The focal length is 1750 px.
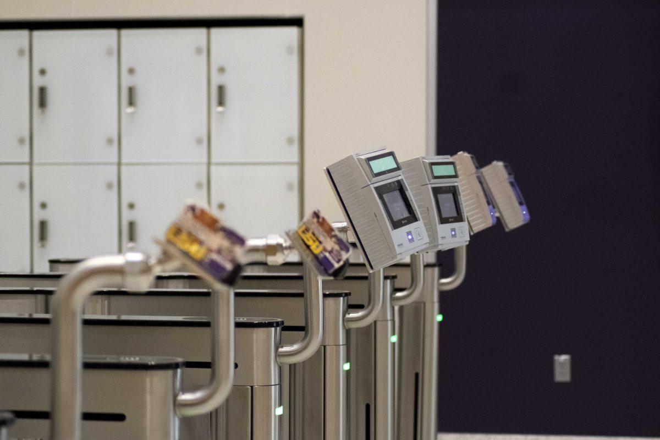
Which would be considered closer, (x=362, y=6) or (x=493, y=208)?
(x=493, y=208)

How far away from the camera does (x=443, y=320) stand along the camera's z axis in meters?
10.3

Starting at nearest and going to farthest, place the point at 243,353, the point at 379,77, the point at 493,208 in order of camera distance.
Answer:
the point at 243,353
the point at 493,208
the point at 379,77

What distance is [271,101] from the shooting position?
32.4ft

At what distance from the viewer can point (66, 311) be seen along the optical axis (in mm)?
2330

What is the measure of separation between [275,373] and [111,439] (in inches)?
34.8

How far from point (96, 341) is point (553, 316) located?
6342 millimetres

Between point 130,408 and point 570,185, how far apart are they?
7251mm

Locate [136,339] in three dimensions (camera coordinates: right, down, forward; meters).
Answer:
(-0.45, 0.28, 4.06)

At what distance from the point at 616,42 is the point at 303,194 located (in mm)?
2017

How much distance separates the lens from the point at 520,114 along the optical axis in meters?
10.2

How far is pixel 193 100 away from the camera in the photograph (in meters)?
9.93

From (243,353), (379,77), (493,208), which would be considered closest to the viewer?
(243,353)

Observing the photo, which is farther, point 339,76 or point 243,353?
point 339,76

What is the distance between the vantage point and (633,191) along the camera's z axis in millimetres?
10062

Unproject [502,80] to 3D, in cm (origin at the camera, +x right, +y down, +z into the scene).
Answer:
(101, -81, 1020)

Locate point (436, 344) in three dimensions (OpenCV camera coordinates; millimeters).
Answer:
(457, 532, 7496)

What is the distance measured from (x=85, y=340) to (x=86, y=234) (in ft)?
19.8

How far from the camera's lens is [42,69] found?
33.0 ft

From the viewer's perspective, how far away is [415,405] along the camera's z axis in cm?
756

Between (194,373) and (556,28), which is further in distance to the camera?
(556,28)

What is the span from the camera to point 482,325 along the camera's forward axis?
10.2 meters

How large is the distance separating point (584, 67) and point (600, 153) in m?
0.51
